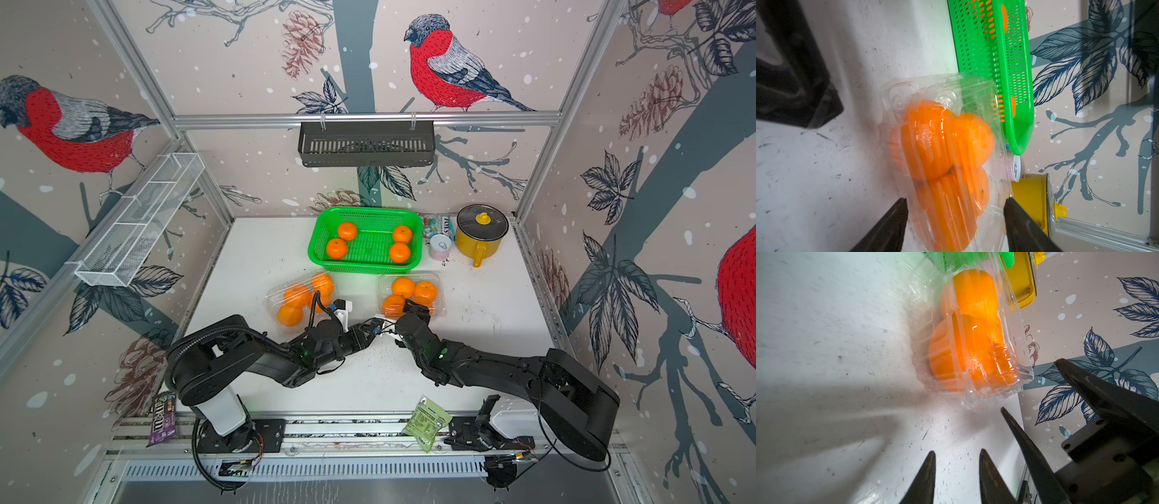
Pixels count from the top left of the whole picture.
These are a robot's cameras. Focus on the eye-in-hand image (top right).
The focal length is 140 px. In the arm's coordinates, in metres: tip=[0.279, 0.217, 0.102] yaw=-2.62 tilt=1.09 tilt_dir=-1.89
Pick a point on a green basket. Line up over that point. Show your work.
Green basket: pixel (976, 44)
Where the gripper would land: (885, 185)
Error right in the picture ~ 0.115 m
Error up in the picture ~ 0.205 m
Picture right, in the arm's axes = (cos(yaw), sin(yaw)) = (cos(-2.62), sin(-2.62)) = (-0.867, -0.498)
Picture up, in the arm's axes = (-sin(yaw), cos(yaw)) = (0.498, -0.867)
Move = error right * picture right + error up * picture up = 0.115 * (-0.867, -0.498) + 0.205 * (0.498, -0.867) = (0.002, -0.235) m
New position = tip + move = (0.279, 0.217) + (0.002, -0.235) = (0.281, -0.018) m
Distance to move = sqrt(0.002**2 + (-0.235)**2) = 0.235 m
Lined up to begin with (within 0.02 m)? 0.235 >= 0.02, so no
